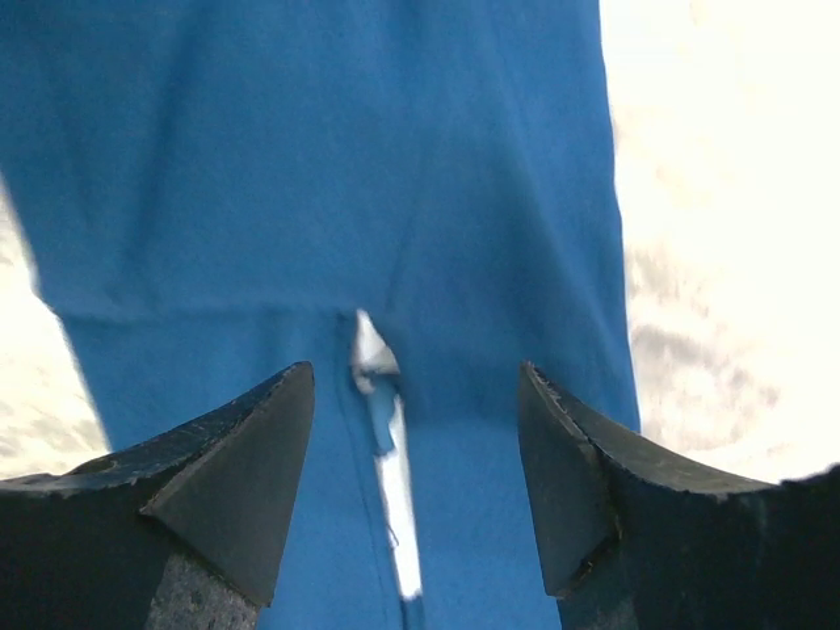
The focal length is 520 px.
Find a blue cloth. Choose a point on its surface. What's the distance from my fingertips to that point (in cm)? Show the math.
Where the fingertips would meet: at (412, 376), depth ≈ 14.9 cm
Blue cloth: at (238, 173), depth ≈ 17.9 cm
Ahead = object depth − fingertip depth = 17.9 − 14.9 = 3.0 cm
Right of the fingertips ≈ -6.2 cm
Down from the fingertips ≈ -6.7 cm
Total distance = √(ahead² + right² + down²) = √(3.0² + (-6.2)² + (-6.7)²) = 9.6 cm
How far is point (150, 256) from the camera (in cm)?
18.2
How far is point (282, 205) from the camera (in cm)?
18.2
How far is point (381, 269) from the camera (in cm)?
18.7
